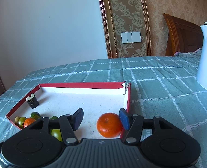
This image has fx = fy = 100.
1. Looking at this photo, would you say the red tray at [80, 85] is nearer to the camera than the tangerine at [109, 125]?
nope
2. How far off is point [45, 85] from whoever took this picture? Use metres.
about 0.331 metres
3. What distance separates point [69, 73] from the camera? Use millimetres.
about 468 millimetres
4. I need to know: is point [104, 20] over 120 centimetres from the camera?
nope
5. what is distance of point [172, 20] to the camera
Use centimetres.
about 69.0 centimetres
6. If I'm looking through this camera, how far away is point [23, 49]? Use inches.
about 27.5 inches
